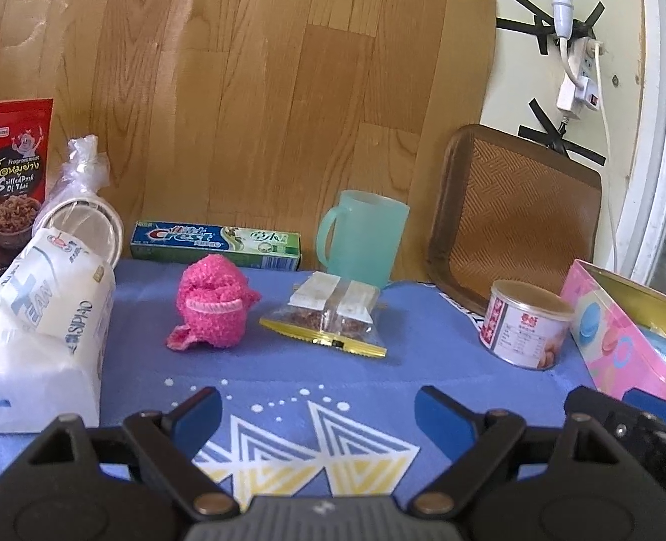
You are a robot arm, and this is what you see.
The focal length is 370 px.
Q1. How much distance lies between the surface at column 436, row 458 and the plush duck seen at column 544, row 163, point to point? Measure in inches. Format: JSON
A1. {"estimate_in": null}

Q2. Is there a soft white tissue pack in view? Format: JSON
A2. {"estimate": true}

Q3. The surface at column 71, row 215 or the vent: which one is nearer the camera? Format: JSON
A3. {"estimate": null}

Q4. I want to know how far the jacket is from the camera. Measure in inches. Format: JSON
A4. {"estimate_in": null}

